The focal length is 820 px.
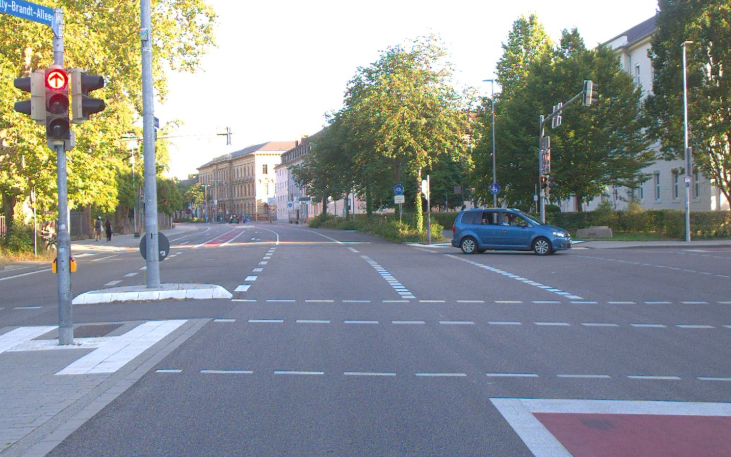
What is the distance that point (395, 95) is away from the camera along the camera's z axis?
42039mm

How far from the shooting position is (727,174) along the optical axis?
4284cm

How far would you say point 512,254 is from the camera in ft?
97.0

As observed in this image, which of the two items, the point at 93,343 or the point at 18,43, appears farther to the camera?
the point at 18,43

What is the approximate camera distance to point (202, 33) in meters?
41.4

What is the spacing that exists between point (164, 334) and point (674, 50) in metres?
37.8

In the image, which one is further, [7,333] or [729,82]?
[729,82]

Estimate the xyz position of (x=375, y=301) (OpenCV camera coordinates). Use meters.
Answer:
(0.18, 1.25, 14.85)

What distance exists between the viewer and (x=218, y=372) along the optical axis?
798 cm

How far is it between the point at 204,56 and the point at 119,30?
27.2ft

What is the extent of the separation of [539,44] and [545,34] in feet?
3.53

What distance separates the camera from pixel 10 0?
29.8 ft

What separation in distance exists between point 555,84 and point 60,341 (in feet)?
134

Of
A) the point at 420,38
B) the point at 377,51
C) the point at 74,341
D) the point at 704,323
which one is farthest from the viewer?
the point at 377,51

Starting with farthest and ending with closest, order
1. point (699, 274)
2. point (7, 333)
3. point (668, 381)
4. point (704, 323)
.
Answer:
point (699, 274), point (704, 323), point (7, 333), point (668, 381)

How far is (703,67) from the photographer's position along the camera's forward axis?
147 feet

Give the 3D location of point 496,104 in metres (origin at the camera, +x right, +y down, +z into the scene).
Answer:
(8.69, -7.85, 54.68)

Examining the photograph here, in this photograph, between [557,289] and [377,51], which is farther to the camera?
[377,51]

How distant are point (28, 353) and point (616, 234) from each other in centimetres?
3622

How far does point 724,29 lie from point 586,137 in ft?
28.6

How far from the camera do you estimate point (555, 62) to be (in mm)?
46755

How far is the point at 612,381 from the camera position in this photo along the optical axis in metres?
7.86

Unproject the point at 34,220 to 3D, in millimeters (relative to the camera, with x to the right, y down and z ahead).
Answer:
(-14957, -365, 36788)
